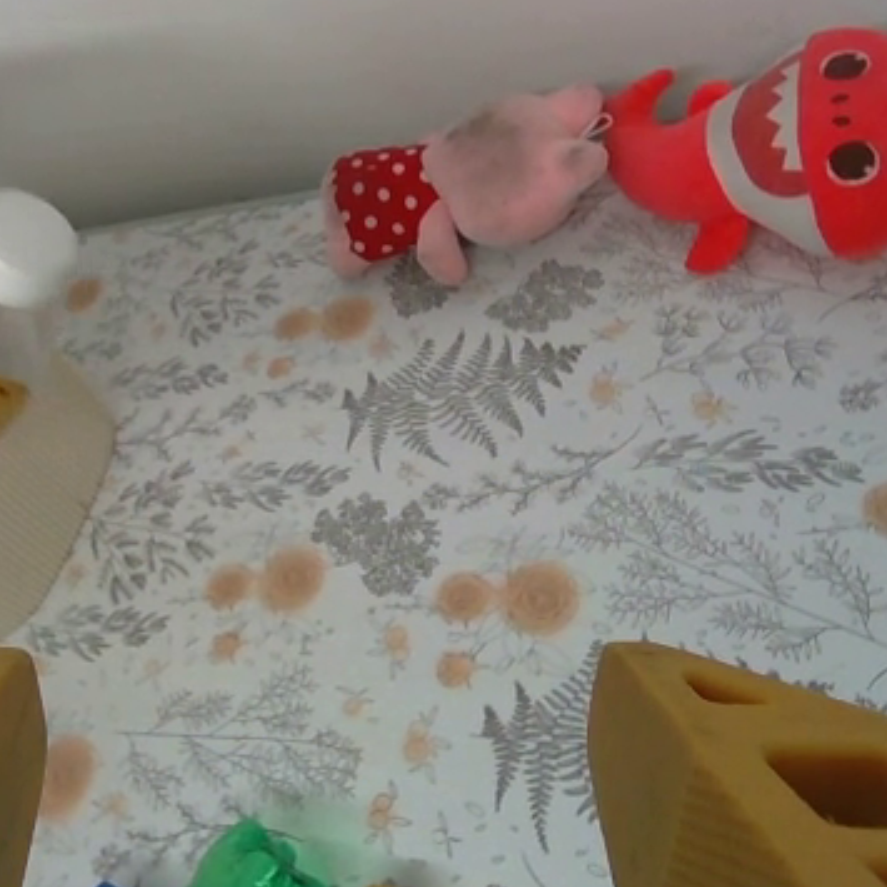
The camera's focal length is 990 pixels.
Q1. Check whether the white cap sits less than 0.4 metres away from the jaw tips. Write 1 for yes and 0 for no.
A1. 1

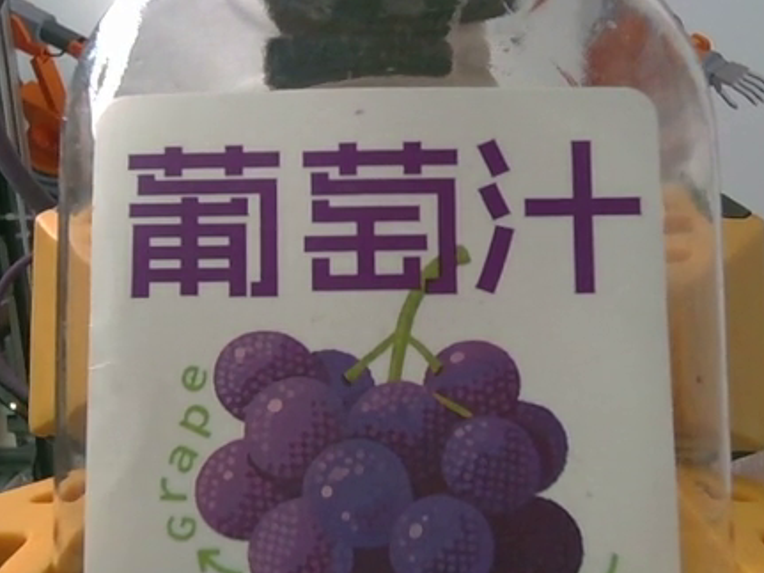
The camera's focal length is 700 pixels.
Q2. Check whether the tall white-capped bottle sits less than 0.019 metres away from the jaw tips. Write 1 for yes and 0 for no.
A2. 0

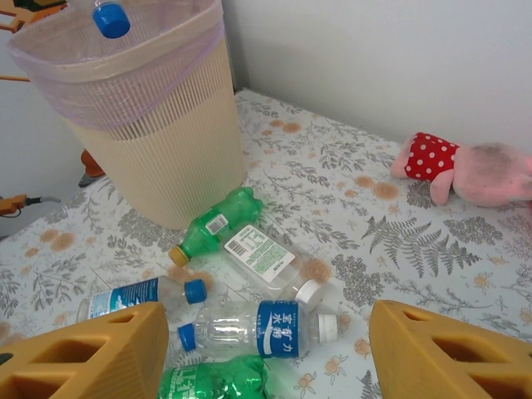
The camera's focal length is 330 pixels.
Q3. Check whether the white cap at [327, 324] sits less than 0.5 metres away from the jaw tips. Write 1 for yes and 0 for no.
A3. 1

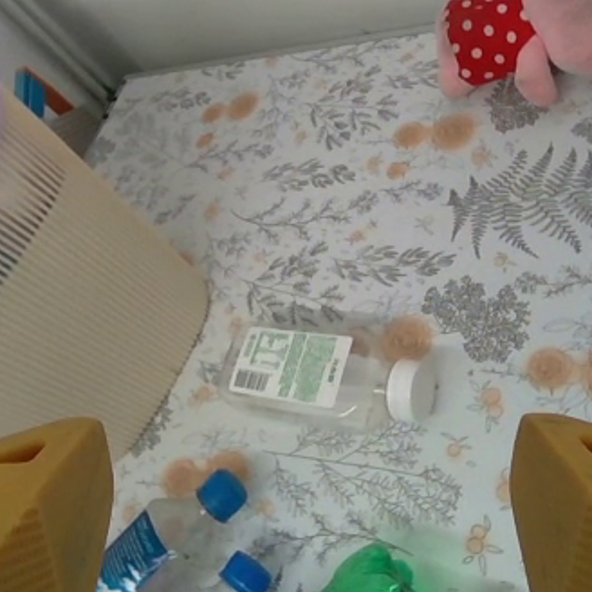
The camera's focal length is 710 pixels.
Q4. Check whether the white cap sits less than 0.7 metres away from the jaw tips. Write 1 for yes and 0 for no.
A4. 1

